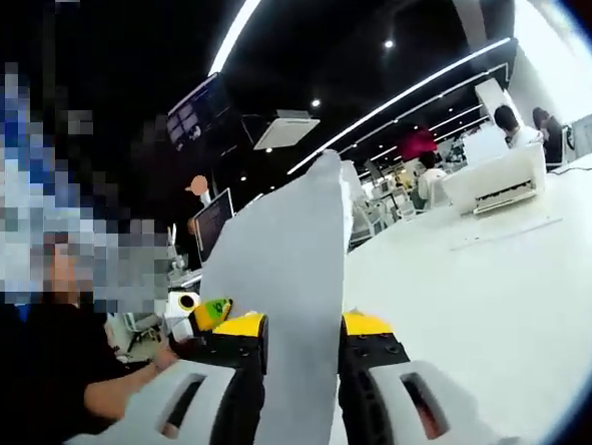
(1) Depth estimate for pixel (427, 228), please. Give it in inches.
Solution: 25.6 inches.
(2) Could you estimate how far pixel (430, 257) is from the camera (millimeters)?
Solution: 405 millimeters.
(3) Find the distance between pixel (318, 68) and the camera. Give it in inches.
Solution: 93.7 inches.
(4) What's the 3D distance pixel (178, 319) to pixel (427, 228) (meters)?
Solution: 0.761 meters.
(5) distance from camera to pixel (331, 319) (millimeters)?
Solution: 112 millimeters.
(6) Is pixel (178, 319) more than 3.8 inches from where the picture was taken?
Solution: Yep.
